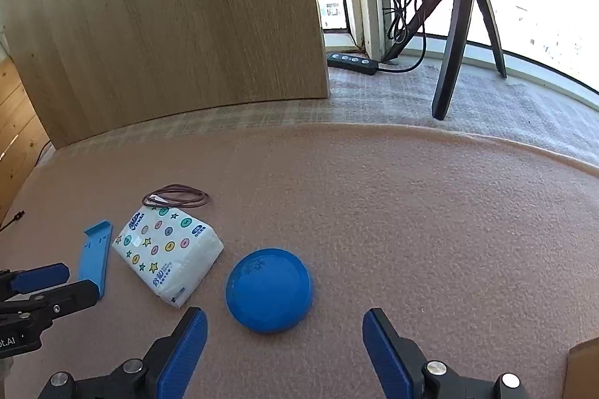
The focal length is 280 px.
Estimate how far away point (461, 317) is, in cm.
12.9
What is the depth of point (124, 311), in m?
0.179
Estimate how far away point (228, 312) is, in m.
0.163
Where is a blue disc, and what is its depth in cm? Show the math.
Location: (268, 289)
Edges: (226, 293), (312, 288)
Size in pixels = sqrt((312 - 226)^2 + (293 - 288)^2) = 86 px
Actual size: about 5.0 cm
Distance from the camera = focal length * actual size / size in pixels = 280 * 5.0 / 86 = 16.3 cm
